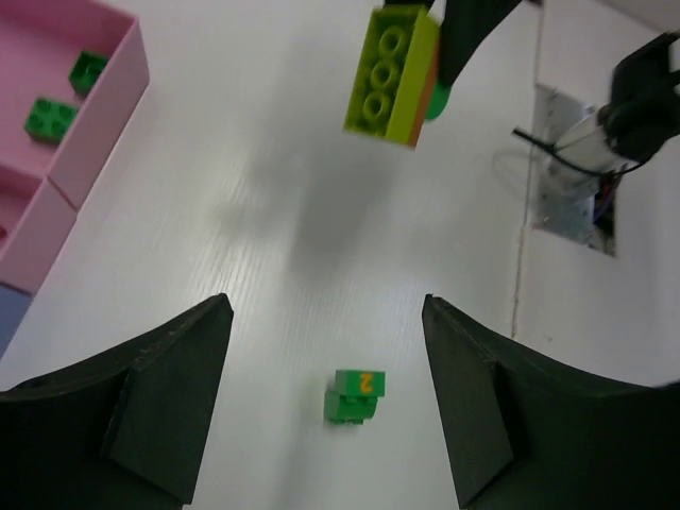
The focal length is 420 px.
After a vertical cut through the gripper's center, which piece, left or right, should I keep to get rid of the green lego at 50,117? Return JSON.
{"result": "right"}
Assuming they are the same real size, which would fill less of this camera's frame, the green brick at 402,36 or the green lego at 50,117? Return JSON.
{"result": "the green lego"}
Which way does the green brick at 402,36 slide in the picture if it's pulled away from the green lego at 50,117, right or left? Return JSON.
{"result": "right"}
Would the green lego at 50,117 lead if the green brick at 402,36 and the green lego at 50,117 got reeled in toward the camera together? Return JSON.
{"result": "no"}
